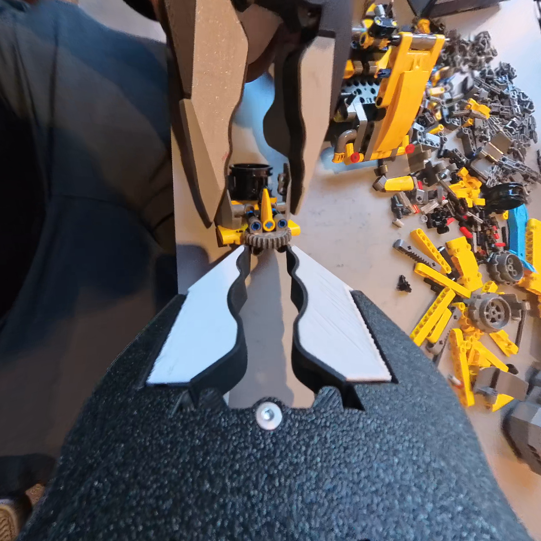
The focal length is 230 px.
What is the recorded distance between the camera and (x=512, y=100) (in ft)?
0.972

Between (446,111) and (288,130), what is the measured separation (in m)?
0.243

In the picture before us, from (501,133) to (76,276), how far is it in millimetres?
480

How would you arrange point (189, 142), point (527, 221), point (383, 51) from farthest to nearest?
point (527, 221) → point (383, 51) → point (189, 142)

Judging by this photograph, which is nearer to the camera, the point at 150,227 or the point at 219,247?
the point at 219,247

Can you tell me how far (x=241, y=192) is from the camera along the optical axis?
0.151 meters

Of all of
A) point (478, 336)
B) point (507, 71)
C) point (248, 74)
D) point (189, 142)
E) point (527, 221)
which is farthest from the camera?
point (507, 71)

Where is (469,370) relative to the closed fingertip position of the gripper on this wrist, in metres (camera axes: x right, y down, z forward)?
(0.195, 0.112, 0.069)

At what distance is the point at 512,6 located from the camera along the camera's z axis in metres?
0.363

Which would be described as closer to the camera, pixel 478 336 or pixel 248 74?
pixel 248 74

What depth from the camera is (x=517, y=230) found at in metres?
0.268

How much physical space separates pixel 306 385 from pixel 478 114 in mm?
378

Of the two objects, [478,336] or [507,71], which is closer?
[478,336]

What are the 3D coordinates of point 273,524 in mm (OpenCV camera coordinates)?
(0, 42, 38)

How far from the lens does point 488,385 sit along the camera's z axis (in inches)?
8.90

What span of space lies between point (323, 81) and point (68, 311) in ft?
0.904

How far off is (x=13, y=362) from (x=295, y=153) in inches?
11.23

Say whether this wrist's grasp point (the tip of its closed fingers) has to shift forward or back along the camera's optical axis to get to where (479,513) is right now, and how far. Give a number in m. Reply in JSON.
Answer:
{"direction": "back", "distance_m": 0.114}

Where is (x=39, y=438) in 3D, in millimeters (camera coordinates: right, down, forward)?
(-196, 143, 193)

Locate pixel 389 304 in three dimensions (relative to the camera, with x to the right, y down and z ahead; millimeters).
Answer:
(111, 32, 212)

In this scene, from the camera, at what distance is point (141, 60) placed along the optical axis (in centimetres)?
27.0

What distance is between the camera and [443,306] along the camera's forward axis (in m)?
0.216

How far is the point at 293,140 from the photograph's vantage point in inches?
5.93

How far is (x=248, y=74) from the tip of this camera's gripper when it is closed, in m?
0.125

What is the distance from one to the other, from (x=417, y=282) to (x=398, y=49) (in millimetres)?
185

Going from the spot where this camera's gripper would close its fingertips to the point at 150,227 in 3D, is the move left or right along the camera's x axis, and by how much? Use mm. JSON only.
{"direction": "left", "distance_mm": 157}

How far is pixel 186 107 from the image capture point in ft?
0.354
